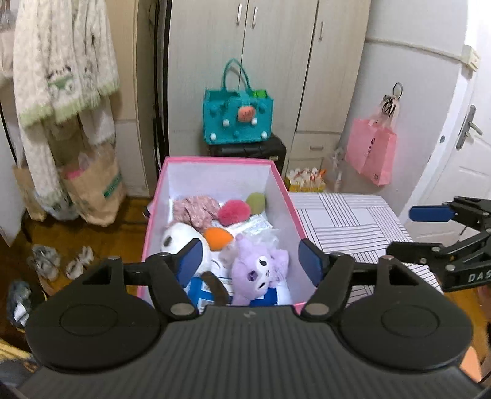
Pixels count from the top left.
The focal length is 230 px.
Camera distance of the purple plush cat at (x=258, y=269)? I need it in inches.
Maybe 11.5 in.

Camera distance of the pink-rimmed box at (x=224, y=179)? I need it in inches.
Maybe 17.8 in.

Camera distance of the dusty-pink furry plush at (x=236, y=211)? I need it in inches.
Maybe 16.6 in.

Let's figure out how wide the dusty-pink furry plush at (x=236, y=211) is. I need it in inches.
Something like 2.5 in.

